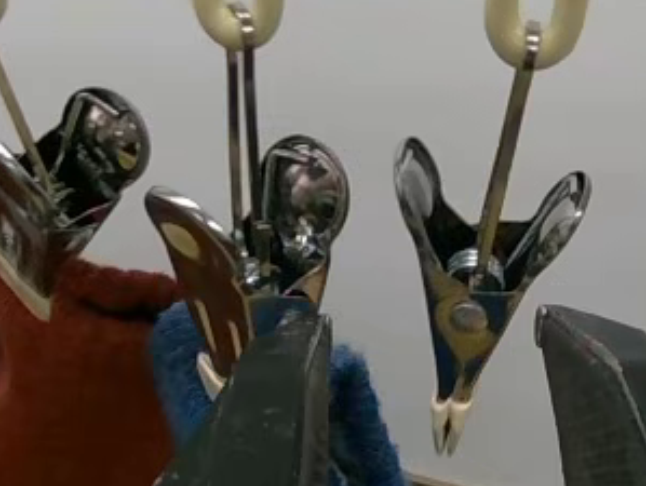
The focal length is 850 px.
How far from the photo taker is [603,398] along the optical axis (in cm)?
8.0

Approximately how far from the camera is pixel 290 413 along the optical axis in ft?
0.249

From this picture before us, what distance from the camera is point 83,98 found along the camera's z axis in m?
0.196

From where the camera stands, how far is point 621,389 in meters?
0.076

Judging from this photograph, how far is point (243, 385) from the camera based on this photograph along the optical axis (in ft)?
0.261

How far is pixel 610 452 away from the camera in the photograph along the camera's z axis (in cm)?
7.8

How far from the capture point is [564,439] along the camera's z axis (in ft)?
0.313

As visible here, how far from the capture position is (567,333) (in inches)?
3.73
